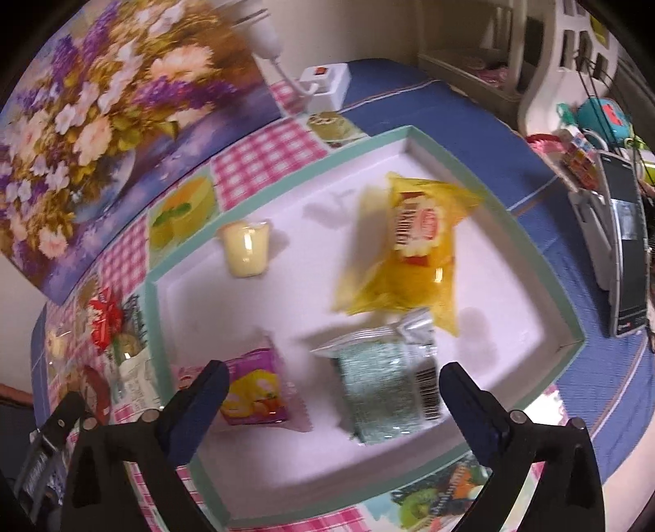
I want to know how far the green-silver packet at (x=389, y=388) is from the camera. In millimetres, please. From where the picture was taken, the green-silver packet at (x=389, y=388) is about 122 millimetres away.
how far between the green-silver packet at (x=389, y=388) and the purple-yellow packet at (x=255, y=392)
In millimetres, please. A string stretched from the green-silver packet at (x=389, y=388) to the purple-yellow packet at (x=255, y=392) would measure 77 millimetres.
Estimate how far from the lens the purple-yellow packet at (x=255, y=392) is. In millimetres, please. The purple-yellow packet at (x=255, y=392) appears at a camera distance of 134 millimetres.
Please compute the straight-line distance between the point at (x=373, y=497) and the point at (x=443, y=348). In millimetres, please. The actual distance between the point at (x=373, y=497) and the point at (x=443, y=348) is close to 105 millimetres.
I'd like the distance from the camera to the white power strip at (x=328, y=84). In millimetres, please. The picture puts the white power strip at (x=328, y=84) at a depth of 231 millimetres.
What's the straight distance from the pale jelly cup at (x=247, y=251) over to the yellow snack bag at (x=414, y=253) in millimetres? The pale jelly cup at (x=247, y=251) and the yellow snack bag at (x=414, y=253) sit about 118 millimetres from each other.
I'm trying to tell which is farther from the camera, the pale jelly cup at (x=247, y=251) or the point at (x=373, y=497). Given the pale jelly cup at (x=247, y=251) and the point at (x=373, y=497), the farther one from the lens is the pale jelly cup at (x=247, y=251).
